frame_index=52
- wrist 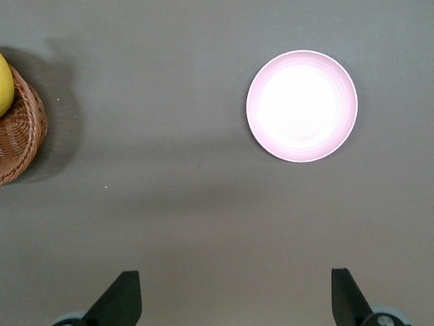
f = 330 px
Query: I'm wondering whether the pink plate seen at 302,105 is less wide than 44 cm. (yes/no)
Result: yes
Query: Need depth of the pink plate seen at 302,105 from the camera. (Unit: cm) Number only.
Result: 58.7
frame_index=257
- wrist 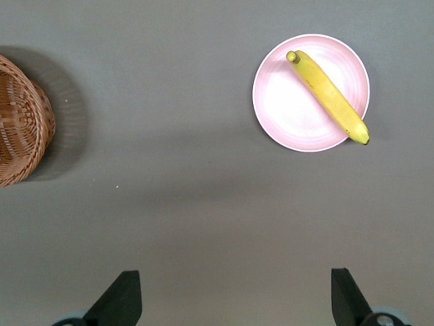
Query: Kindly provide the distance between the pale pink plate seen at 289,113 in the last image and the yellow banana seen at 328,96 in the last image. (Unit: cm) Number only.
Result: 8.1
